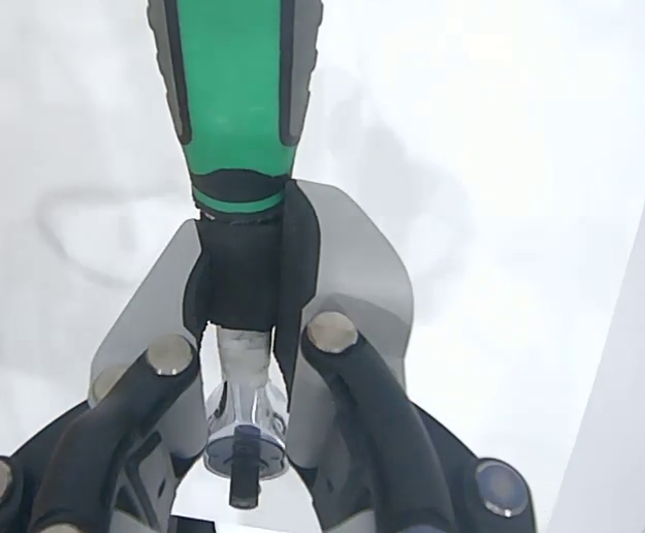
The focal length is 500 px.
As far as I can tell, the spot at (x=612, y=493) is 1067 millimetres from the camera.
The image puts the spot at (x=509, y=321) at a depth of 232 millimetres.
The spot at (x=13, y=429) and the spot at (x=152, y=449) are 291 millimetres apart.
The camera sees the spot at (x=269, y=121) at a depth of 89 millimetres.
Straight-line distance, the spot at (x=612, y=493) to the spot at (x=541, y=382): 1018 millimetres.
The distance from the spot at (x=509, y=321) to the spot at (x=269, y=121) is 176 millimetres.
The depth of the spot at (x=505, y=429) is 260 millimetres.
